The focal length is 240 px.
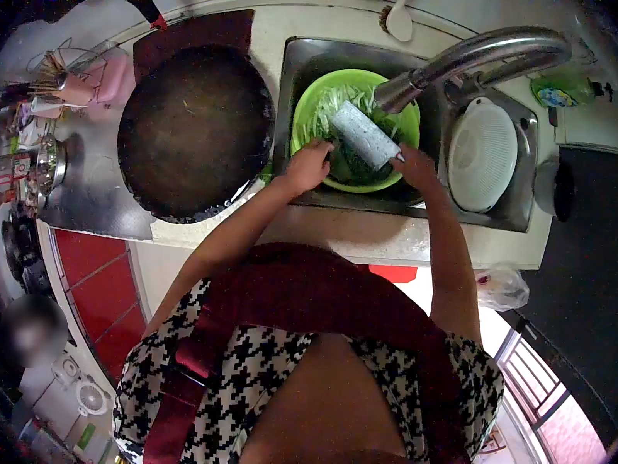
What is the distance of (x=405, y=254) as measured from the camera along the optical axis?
49.6cm

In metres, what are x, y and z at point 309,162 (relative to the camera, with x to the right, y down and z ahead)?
(0.001, -0.125, 0.415)

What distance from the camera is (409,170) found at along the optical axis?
1.450 feet

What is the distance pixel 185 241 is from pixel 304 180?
315 millimetres

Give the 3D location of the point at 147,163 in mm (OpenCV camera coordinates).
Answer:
(-352, -149, 411)

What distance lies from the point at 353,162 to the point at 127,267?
1.45m

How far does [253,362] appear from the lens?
0.544ft

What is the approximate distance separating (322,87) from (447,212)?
15.92 inches

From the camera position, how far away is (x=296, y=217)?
47.5 cm

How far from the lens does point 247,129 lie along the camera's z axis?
396mm

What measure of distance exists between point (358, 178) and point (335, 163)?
67mm

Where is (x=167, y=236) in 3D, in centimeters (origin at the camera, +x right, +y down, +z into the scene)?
(-34.1, 1.0, 49.8)

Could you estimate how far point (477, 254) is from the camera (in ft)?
1.68

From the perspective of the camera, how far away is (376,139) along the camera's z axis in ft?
1.63

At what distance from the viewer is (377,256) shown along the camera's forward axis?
0.50 m

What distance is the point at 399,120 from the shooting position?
0.53 metres
